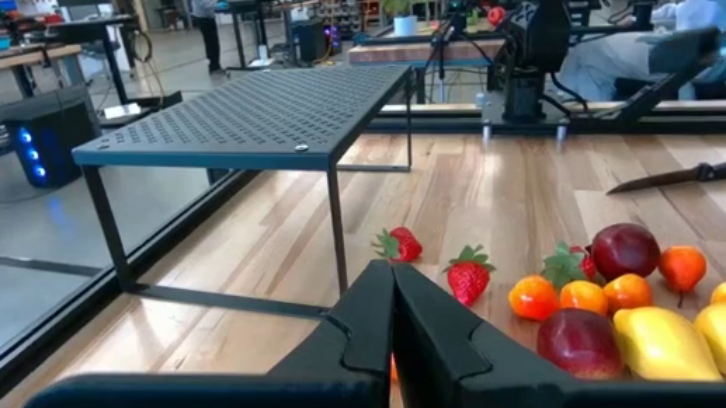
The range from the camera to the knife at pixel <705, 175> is 0.55 m.
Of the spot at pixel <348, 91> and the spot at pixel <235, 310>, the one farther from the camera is the spot at pixel <348, 91>.
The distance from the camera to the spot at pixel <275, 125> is 0.37 m.
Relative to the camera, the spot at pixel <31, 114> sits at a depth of 3.05 m.
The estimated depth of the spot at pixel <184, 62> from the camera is 4.15 m.
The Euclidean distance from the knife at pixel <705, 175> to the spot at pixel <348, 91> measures 0.44 m.
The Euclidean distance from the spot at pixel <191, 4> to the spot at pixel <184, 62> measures 0.51 m.
